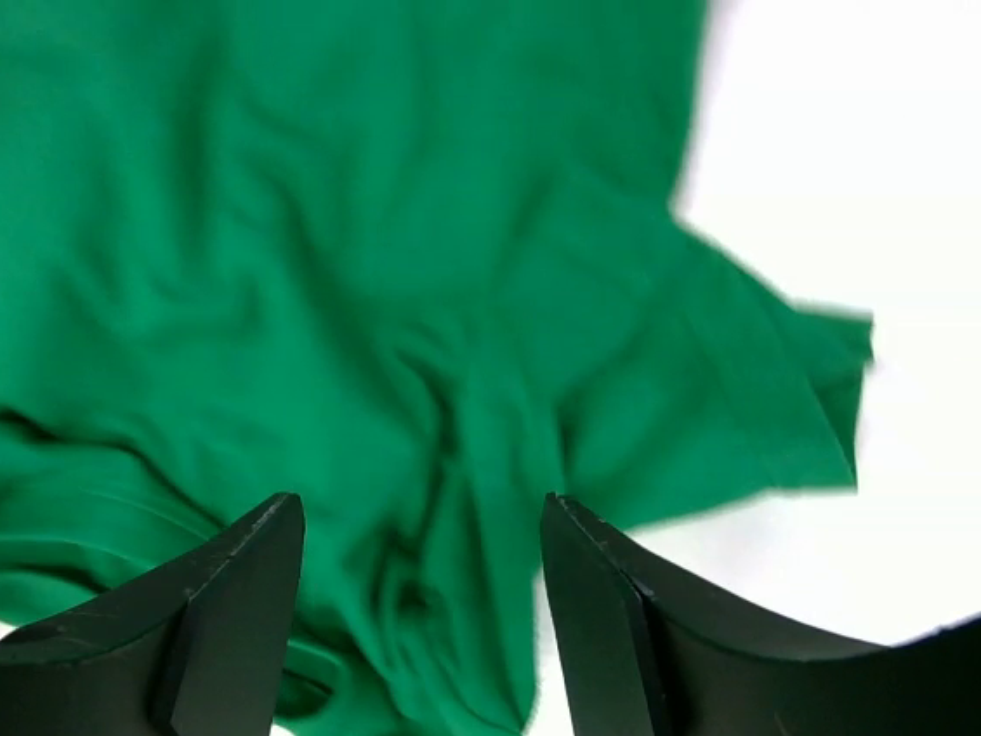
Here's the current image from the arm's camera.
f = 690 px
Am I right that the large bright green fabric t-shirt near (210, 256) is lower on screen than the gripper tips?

no

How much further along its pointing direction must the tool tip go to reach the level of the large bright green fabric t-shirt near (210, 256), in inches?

3.7 in

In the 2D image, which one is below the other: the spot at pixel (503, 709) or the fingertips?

the spot at pixel (503, 709)

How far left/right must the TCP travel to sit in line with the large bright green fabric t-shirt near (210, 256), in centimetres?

left by 6.6 cm

